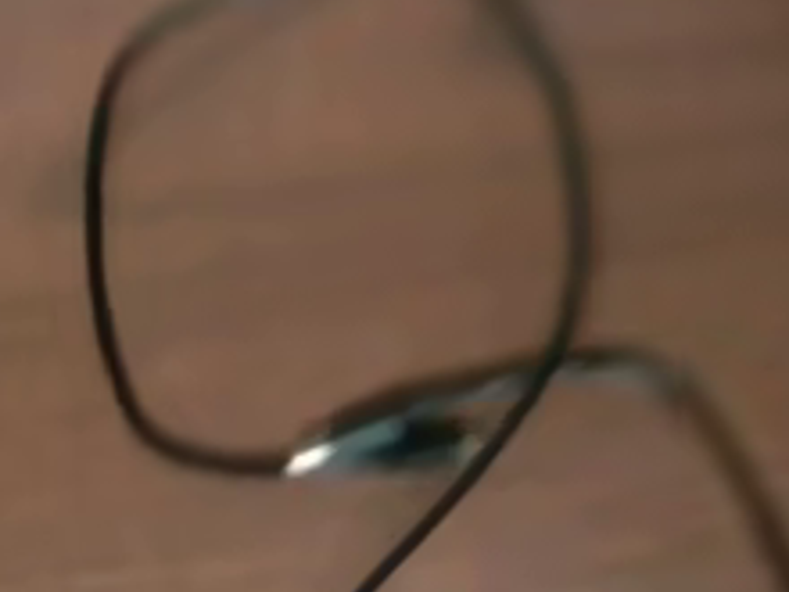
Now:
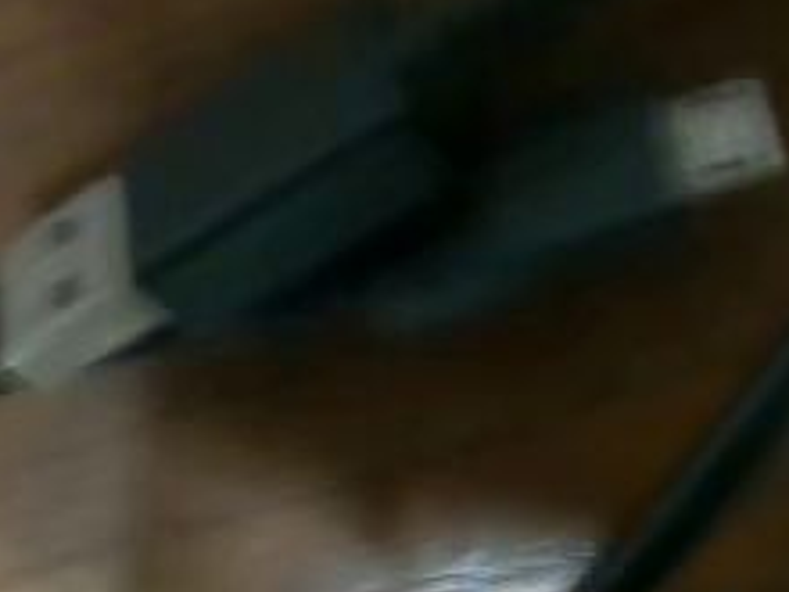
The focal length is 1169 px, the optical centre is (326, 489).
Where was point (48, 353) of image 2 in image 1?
[306, 469]
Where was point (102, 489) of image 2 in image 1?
[305, 517]
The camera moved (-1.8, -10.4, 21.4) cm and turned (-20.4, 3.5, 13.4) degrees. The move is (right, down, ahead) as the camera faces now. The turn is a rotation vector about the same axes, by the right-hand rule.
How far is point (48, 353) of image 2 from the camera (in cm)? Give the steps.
Match in image 1: (306, 469)
Lens distortion: small
Corrected for the turn = (306, 469) rotated by (20.4, -3.5, -13.4) degrees = (174, 49)
Parallax in y = 49 − 353 = -304 px
Pixels from centre = 49 − 489 = -440 px
Depth = (focal length × move down − pixels from centre × move ahead) / parallax = (1169 × (-10.4) − (-440) × 21.4) / (-304) = (-12157.6 − (-9416)) / (-304) = -2741.6 / (-304) = 9.0 cm
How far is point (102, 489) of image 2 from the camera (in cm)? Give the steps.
Match in image 1: (305, 517)
Lens distortion: small
Corrected for the turn = (305, 517) rotated by (20.4, -3.5, -13.4) degrees = (187, 103)
Parallax in y = 103 − 489 = -386 px
Pixels from centre = 103 − 489 = -386 px
Depth = (focal length × move down − pixels from centre × move ahead) / parallax = (1169 × (-10.4) − (-386) × 21.4) / (-386) = (-12157.6 − (-8260.4)) / (-386) = -3897.2 / (-386) = 10.1 cm
